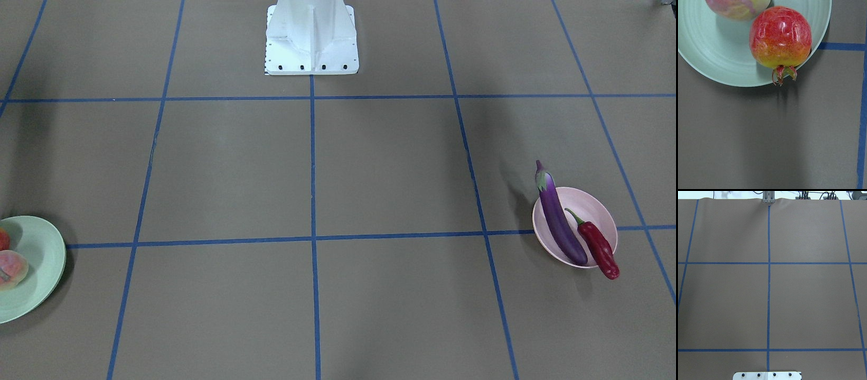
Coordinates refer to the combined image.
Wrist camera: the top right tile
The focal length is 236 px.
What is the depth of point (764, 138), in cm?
35.3
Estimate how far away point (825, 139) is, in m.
0.348
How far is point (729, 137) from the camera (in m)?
0.356
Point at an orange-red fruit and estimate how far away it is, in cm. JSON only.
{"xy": [780, 36], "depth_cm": 26.7}
